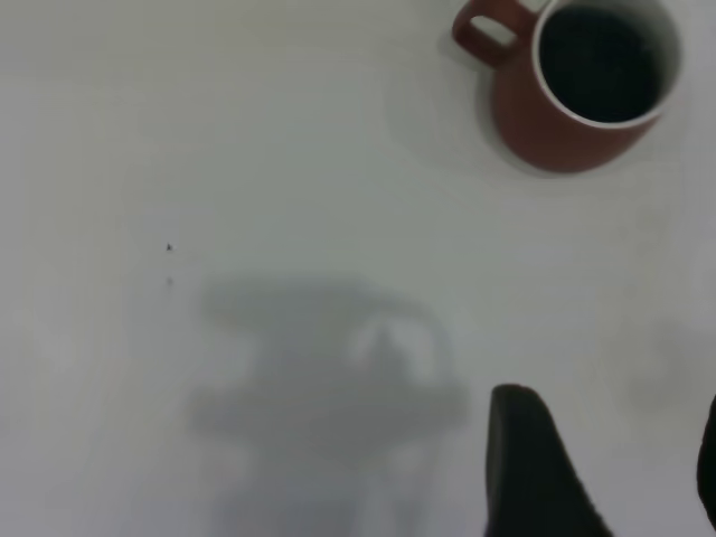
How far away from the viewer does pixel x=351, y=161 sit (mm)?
Approx. 435 mm
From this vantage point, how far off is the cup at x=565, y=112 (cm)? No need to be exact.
Approx. 35 cm
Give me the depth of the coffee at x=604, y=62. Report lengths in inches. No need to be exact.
Approx. 16 in
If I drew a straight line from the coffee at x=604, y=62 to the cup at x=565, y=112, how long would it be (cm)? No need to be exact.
Approx. 7 cm
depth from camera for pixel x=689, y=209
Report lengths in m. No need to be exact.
Approx. 0.43 m
